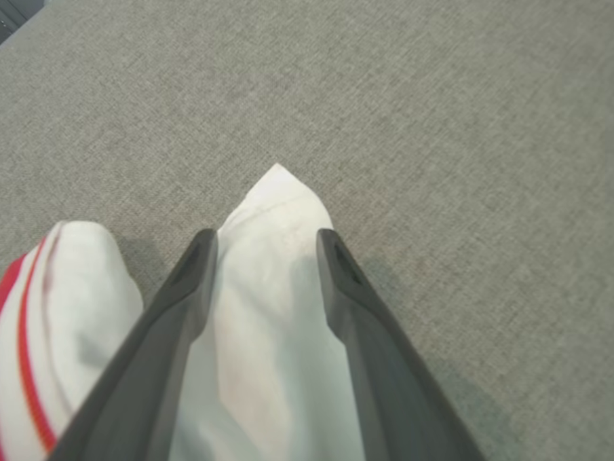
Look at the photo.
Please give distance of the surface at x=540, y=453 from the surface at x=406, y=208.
Around 0.084 m
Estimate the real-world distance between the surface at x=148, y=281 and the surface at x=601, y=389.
Around 0.150 m
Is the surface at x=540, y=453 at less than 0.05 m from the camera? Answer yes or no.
No
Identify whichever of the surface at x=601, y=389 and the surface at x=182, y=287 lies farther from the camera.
The surface at x=601, y=389
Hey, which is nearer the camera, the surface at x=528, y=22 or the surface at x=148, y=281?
The surface at x=148, y=281
